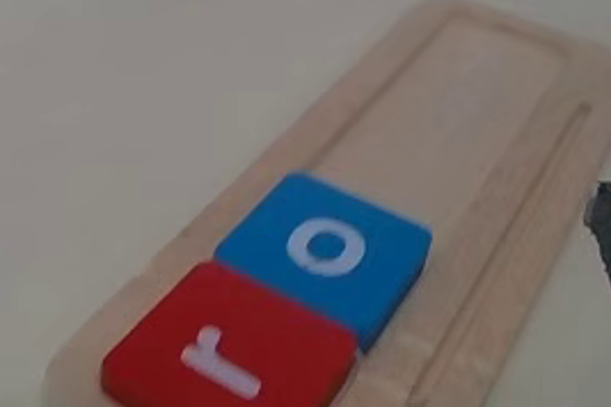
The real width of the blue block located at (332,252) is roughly 3 cm.
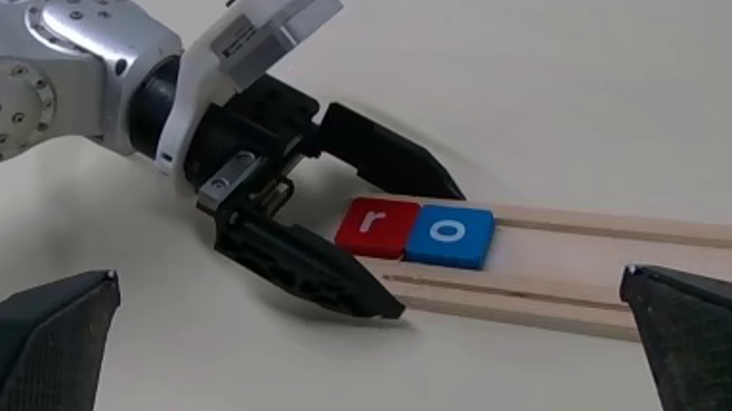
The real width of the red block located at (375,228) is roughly 3 cm.
